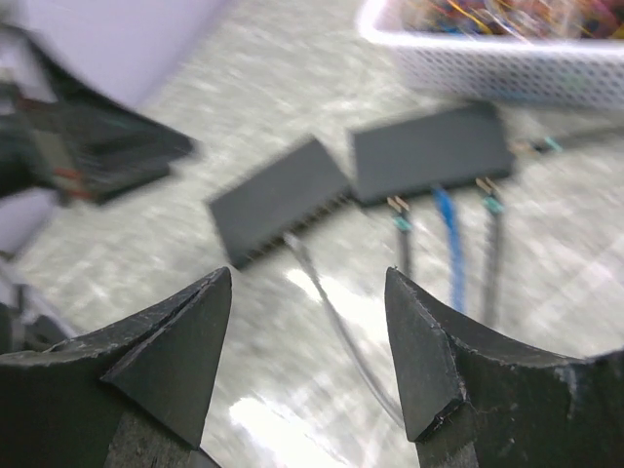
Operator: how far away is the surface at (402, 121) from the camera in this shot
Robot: I'd say 43.7cm.
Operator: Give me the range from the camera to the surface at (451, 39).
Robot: 35.7cm from the camera.
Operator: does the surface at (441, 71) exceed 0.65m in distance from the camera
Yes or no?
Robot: No.
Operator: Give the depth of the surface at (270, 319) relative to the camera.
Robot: That's 39.9cm.
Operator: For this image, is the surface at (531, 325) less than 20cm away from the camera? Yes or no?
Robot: No.
